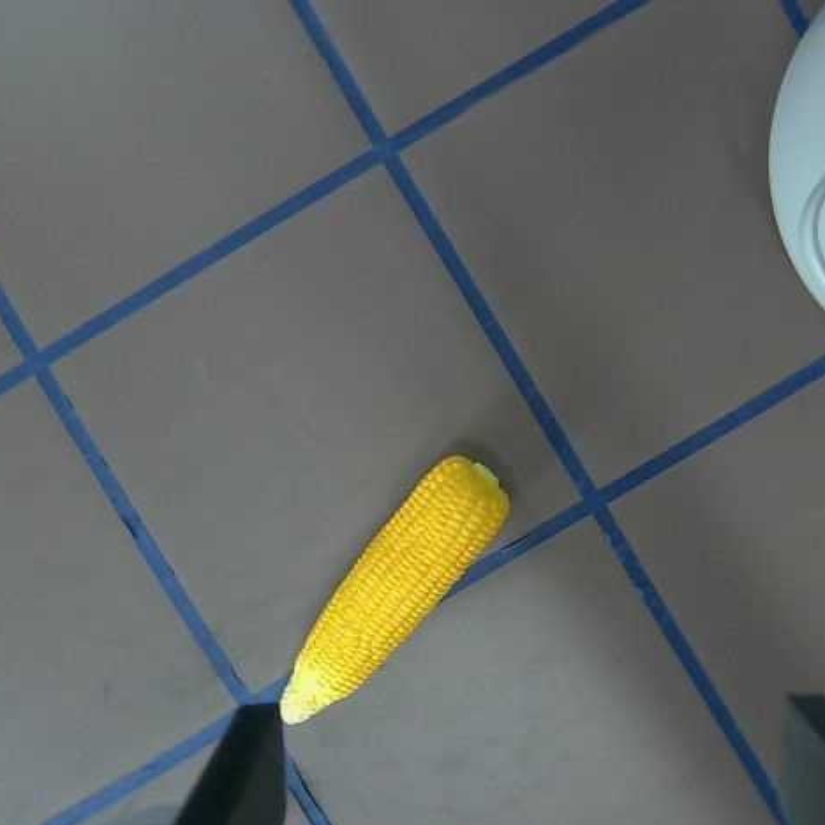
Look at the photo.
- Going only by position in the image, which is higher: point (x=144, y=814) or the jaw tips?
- the jaw tips
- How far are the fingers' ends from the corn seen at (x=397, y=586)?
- 0.282 metres
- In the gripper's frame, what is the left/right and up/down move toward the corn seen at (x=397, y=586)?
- left 0.047 metres / down 0.058 metres
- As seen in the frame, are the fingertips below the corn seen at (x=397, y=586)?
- yes
